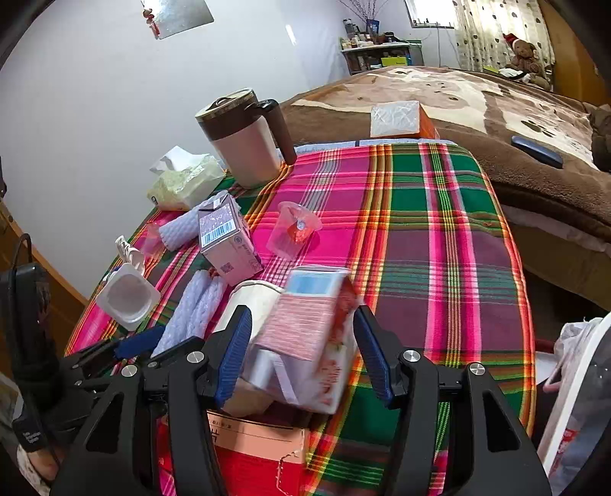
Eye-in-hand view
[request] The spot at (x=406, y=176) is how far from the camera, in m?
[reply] Roughly 0.235 m
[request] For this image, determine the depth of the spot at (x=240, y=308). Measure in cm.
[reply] Roughly 10.9 cm
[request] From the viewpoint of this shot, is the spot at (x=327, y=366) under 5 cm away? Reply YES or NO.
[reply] NO
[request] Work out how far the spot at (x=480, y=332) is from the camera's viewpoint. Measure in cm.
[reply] Roughly 11.0 cm
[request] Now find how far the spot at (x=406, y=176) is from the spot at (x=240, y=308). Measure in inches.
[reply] Roughly 8.8 in
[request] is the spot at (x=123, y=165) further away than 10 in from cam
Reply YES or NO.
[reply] YES
